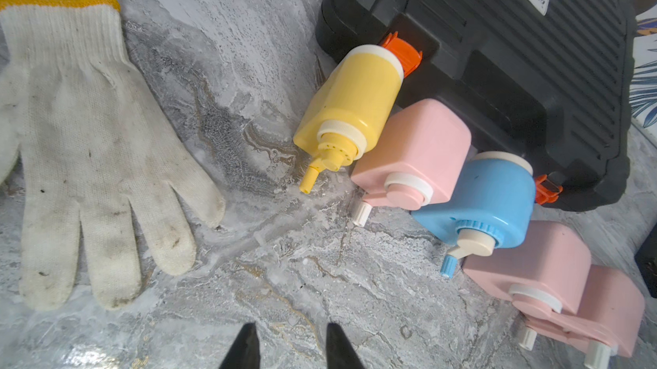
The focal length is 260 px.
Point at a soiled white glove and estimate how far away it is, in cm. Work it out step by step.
Position in the image: (84, 143)
Edges: (3, 69), (129, 302)
Size in pixels = sqrt((129 - 3)**2 + (302 - 69)**2) = 265 px
True size ~ 17.1 cm
Depth = focal length * true size / size in pixels = 260 * 17.1 / 265 = 16.8 cm
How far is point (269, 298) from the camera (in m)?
0.220
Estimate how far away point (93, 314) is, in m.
0.180
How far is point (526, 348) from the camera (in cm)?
28.8
